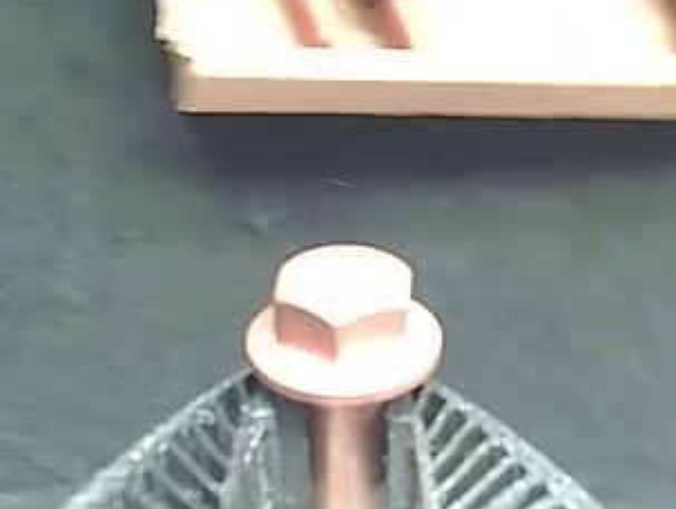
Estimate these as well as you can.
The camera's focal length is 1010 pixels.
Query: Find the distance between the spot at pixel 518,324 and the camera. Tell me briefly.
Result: The spot at pixel 518,324 is at a depth of 24.0 cm.
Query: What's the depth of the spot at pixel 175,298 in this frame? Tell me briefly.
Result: In this image, the depth of the spot at pixel 175,298 is roughly 22.1 cm.
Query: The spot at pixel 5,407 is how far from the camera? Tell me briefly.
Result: Measured from the camera, the spot at pixel 5,407 is 21.1 cm away.
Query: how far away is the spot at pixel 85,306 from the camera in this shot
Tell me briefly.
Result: The spot at pixel 85,306 lies at roughly 21.7 cm from the camera.
